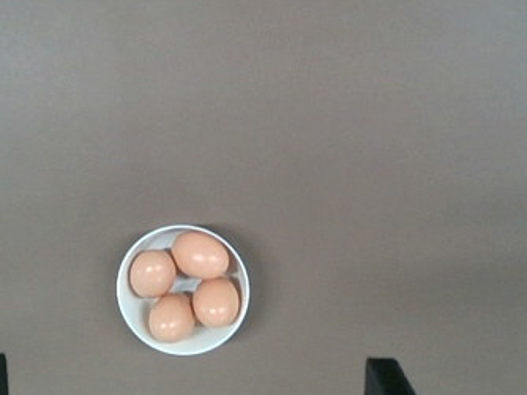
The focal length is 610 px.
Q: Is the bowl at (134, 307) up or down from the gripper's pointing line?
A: Down
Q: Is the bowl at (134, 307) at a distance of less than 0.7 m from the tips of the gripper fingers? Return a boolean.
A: True
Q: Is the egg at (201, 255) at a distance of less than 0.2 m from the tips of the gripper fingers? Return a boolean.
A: False
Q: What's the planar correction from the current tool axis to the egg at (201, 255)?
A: Left 0.012 m, then down 0.076 m
